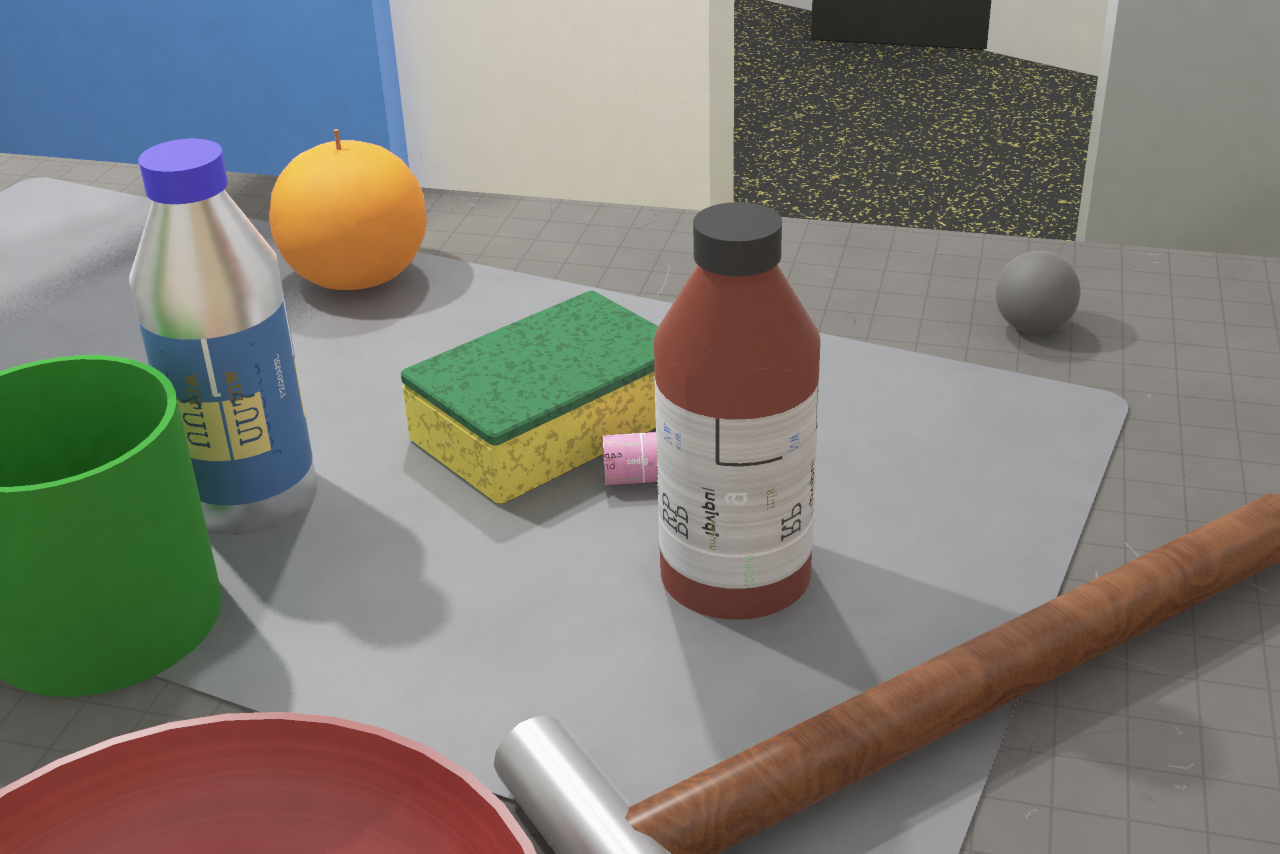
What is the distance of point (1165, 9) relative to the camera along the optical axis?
6.214ft

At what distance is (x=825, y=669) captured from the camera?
0.555 meters

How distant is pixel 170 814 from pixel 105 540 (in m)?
0.104

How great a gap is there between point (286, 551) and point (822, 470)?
0.225 metres

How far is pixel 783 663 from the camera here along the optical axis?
558mm

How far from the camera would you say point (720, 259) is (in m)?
0.513

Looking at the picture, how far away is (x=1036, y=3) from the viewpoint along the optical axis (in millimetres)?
2991

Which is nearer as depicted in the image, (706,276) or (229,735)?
(229,735)

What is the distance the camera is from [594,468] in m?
0.664

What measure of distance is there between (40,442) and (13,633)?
0.269 feet

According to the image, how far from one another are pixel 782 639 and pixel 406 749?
6.47 inches

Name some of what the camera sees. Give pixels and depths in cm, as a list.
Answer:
- bottle (222,341): 58.4 cm
- sponge (535,395): 64.7 cm

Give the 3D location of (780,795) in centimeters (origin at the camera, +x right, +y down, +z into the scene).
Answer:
(4.4, 11.4, 48.0)

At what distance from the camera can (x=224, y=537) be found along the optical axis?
63.1 centimetres

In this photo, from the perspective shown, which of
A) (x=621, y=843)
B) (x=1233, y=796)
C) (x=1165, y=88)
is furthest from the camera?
(x=1165, y=88)

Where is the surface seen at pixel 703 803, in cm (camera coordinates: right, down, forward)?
(1.9, 11.5, 47.1)

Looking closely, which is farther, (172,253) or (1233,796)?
(172,253)

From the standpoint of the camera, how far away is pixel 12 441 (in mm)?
580
